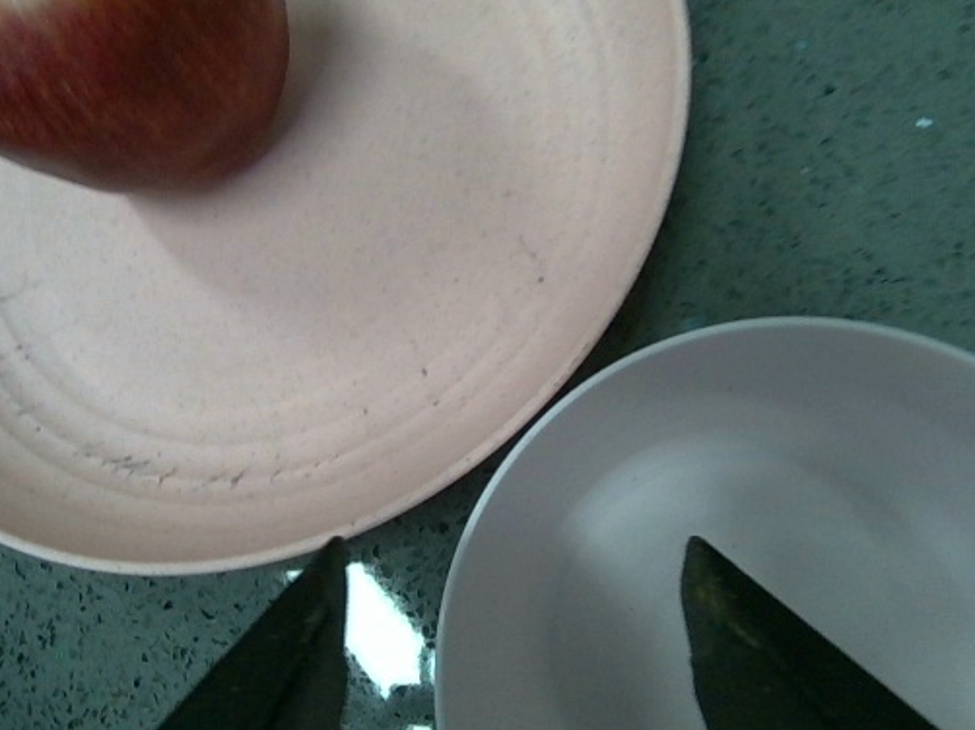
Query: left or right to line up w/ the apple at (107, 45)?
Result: Left.
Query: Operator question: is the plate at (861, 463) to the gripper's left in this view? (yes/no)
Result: No.
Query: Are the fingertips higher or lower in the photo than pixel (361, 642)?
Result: Higher.
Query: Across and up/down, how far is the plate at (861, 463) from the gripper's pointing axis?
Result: 7.7 cm to the right; 2.1 cm down.
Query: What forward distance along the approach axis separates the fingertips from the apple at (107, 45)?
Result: 8.0 cm.
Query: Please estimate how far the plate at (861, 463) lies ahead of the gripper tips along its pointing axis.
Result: 5.0 cm.
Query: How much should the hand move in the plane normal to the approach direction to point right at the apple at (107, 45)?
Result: 7.0 cm to the left; 5.3 cm up.
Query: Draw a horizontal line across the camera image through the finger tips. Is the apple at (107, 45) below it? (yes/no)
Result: No.
